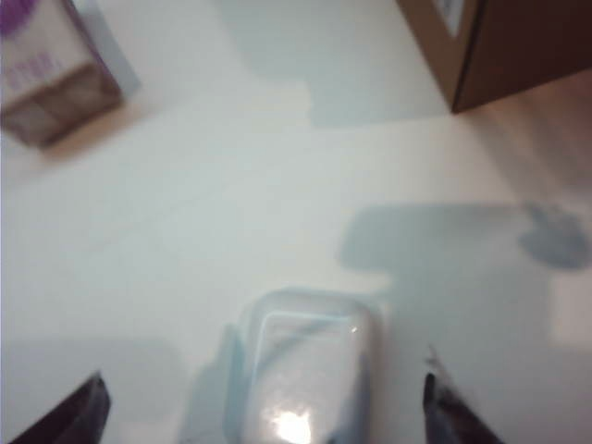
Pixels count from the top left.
Input: Estimate how far from the lens point [90, 354] is. Say it as you would aloud.
Output: seven inches
Input: what depth is the earphone case at [305, 370] at
Say it as you would aloud.
Output: five inches
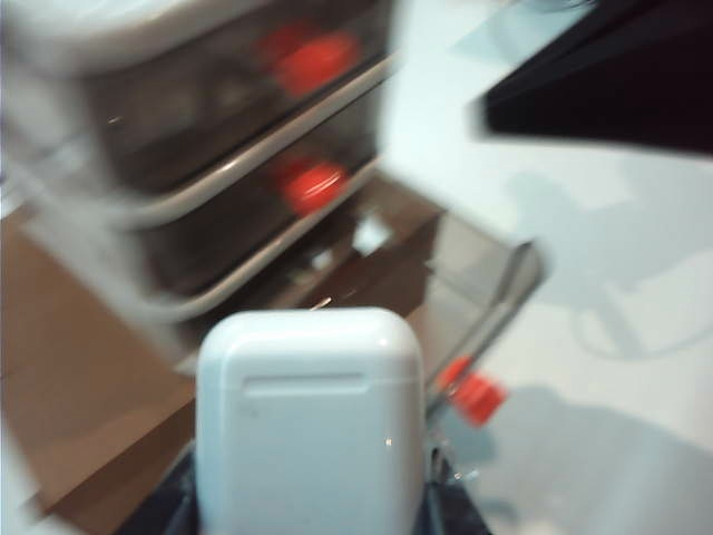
Input: Estimate how far from the lens point [516, 431] is. Say it as you would aloud.
Output: twelve inches
Input: what depth is point [441, 31] at
Say it as you would aloud.
Output: twenty-four inches
